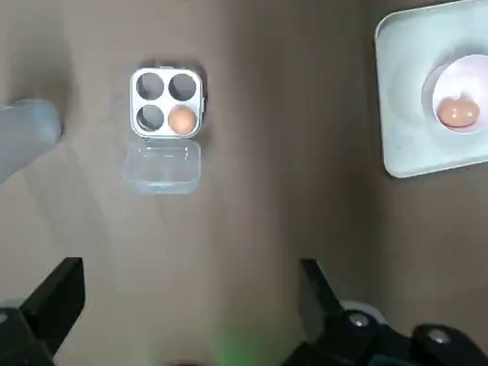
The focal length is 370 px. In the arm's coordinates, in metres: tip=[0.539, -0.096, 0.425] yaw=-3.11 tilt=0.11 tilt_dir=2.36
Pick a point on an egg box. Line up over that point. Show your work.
Egg box: at (161, 164)
Spot straight below the gripper: (191, 126)
Offset right in the image ≈ -0.042 m
Offset up in the image ≈ -0.049 m
Image right, in the arm's axes = (cos(yaw), sin(yaw)) = (cos(-3.11), sin(-3.11)) = (-1.000, -0.032)
Image up, in the arm's axes = (-sin(yaw), cos(yaw)) = (0.032, -1.000)
Move = offset right × image right + offset up × image up = -0.042 × (-1.000, -0.032) + (-0.049) × (0.032, -1.000) = (0.040, 0.050) m
Goal = tip + move = (0.539, -0.096) + (0.040, 0.050) = (0.579, -0.046) m
Distance to move = √(0.040² + 0.050²) = 0.064 m
Lined up already (within 0.02 m)? 0.064 ≥ 0.02, so no
